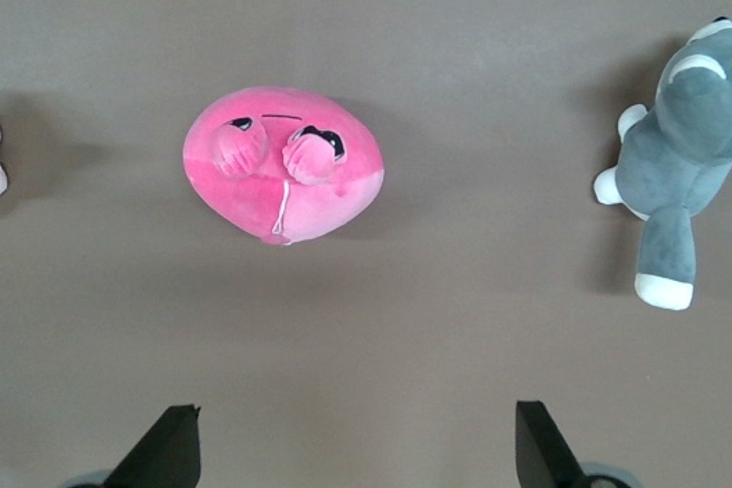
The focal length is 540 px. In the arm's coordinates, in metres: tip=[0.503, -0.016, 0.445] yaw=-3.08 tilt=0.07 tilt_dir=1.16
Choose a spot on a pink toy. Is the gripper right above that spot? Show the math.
Pink toy: pixel (281, 161)
Spot straight below the gripper: (391, 200)
Offset right in the picture ≈ -0.089 m
Offset up in the picture ≈ 0.056 m
Picture right, in the arm's axes = (cos(yaw), sin(yaw)) = (cos(-3.08), sin(-3.08)) = (-0.998, -0.062)
Picture up, in the arm's axes = (-sin(yaw), cos(yaw)) = (0.062, -0.998)
Move = offset right · picture right + offset up · picture up = -0.089 · (-0.998, -0.062) + 0.056 · (0.062, -0.998) = (0.092, -0.050) m
New position = tip + move = (0.503, -0.016) + (0.092, -0.050) = (0.595, -0.066) m
Distance to move = √(0.092² + (-0.050)²) = 0.105 m
Lined up (within 0.02 m)? 0.105 ≥ 0.02, so no
